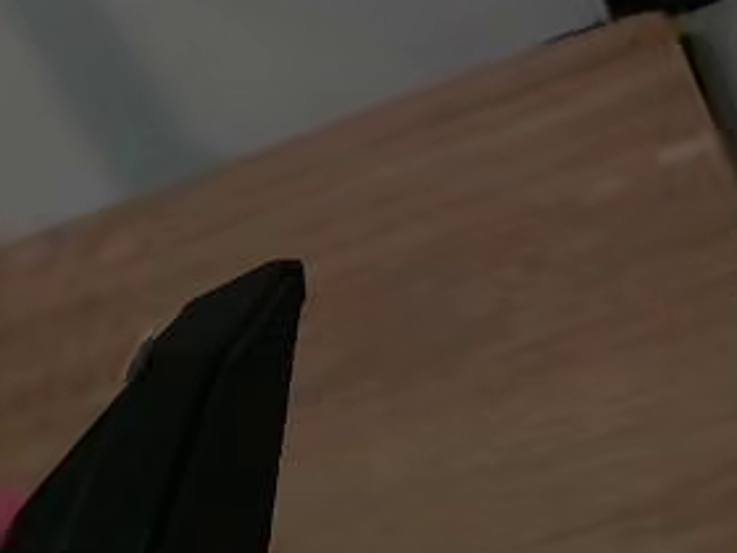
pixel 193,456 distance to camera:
8.0 centimeters.
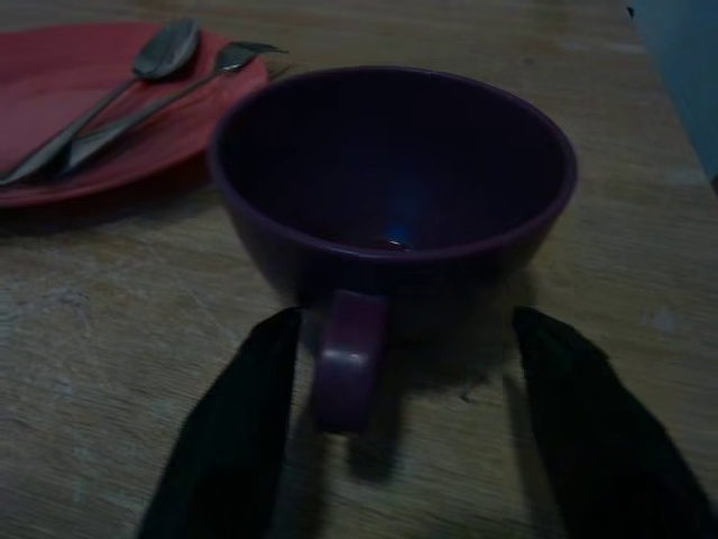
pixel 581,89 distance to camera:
31.1 centimeters.
